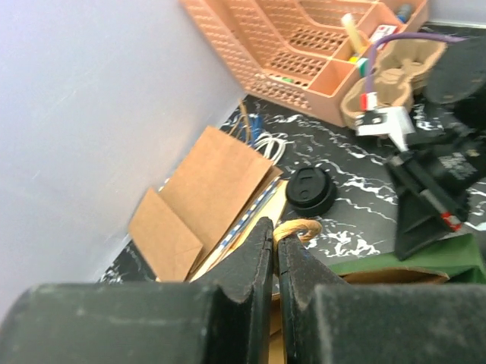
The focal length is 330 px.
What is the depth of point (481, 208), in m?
0.47
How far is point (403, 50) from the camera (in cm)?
61.6
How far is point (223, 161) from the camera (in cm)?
67.8
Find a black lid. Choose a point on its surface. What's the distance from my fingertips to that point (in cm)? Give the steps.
Where the fingertips would meet: at (275, 224), depth ~ 14.9 cm
Black lid: at (311, 189), depth ~ 56.2 cm
Forward = object depth - fingertip depth = 56.2 - 14.9 = 41.3 cm
Right of the fingertips ~ 5.6 cm
Down from the fingertips ~ -1.0 cm
Total distance = sqrt(forward**2 + right**2 + down**2) = sqrt(41.3**2 + 5.6**2 + (-1.0)**2) = 41.7 cm
